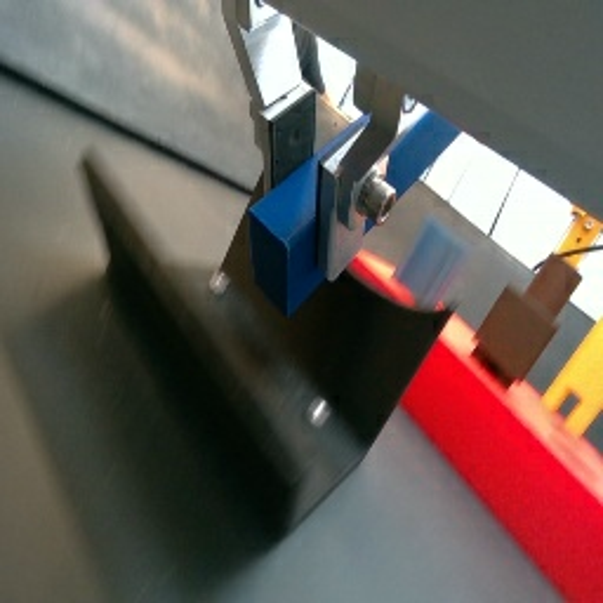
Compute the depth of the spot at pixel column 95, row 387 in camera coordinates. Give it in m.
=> 0.118m.
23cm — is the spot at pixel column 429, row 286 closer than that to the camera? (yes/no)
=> No.
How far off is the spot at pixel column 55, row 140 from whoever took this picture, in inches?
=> 9.1in.
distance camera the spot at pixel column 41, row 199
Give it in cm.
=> 17.5cm.
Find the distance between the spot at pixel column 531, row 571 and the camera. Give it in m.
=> 0.219m.
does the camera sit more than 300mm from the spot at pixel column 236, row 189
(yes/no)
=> Yes.
